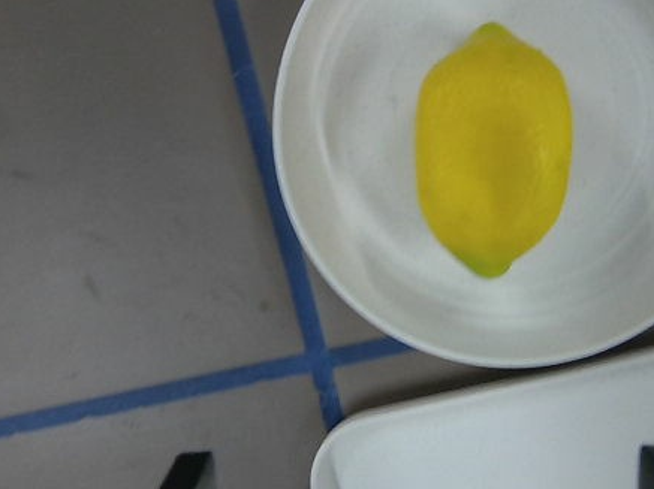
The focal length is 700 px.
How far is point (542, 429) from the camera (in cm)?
32.7
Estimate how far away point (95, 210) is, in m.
0.310
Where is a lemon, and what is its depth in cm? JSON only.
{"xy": [493, 117], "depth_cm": 23.6}
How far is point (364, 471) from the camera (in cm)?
33.4
